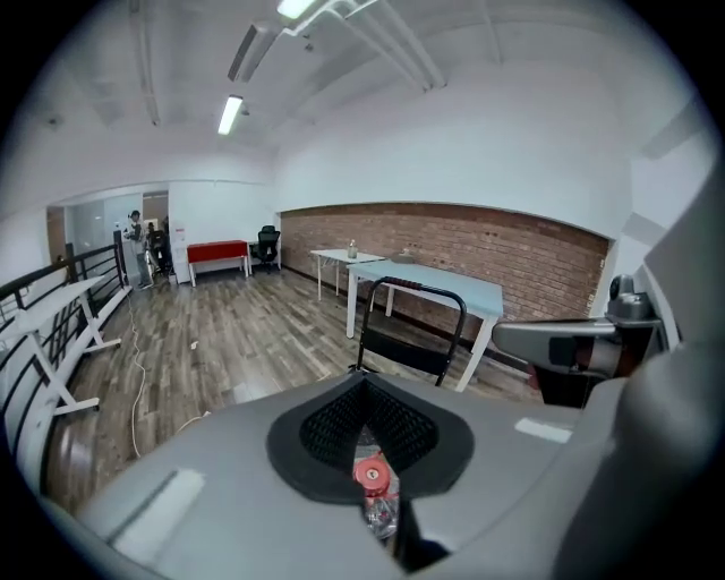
Prompt: From the camera's point of view, which is nearer: the point at column 437, row 146 or the point at column 246, row 192?
Response: The point at column 437, row 146

Prompt: is the camera less than 3.1 metres away from the point at column 344, row 213
Response: Yep

Prompt: Along the optical axis, what's the offset from the point at column 419, row 214 to the point at column 326, row 133?
Response: 0.51 metres

Prompt: Length of the straight line joining the point at column 266, row 350 and the point at column 326, row 133?
Response: 3.29 metres

Prompt: I'd like to know the distance between the point at column 419, row 214 and the point at column 246, row 192.
Response: 3.84 metres

Prompt: Compared with the point at column 266, row 350, is the point at column 316, row 271 farther from the camera?
Response: Yep

